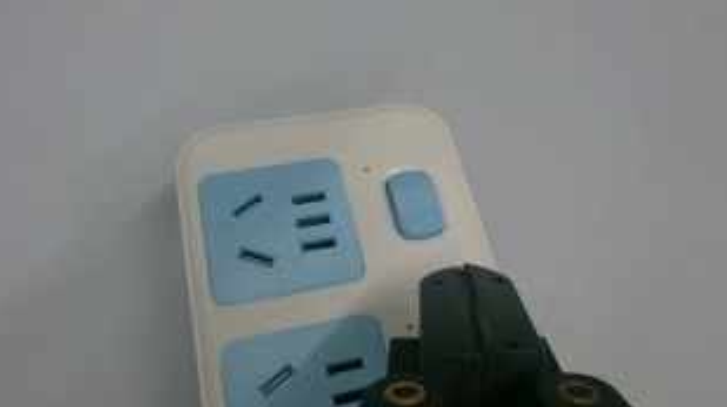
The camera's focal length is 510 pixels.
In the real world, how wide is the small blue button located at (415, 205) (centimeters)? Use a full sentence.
The estimated width of the small blue button located at (415, 205) is 1.1 cm.
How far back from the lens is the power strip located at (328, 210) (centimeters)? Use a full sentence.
The depth of the power strip located at (328, 210) is 12.2 cm.
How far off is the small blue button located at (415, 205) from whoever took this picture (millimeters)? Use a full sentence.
The camera is separated from the small blue button located at (415, 205) by 125 mm.
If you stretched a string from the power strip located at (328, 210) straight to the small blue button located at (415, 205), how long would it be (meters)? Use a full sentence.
The real-world distance between the power strip located at (328, 210) and the small blue button located at (415, 205) is approximately 0.021 m.
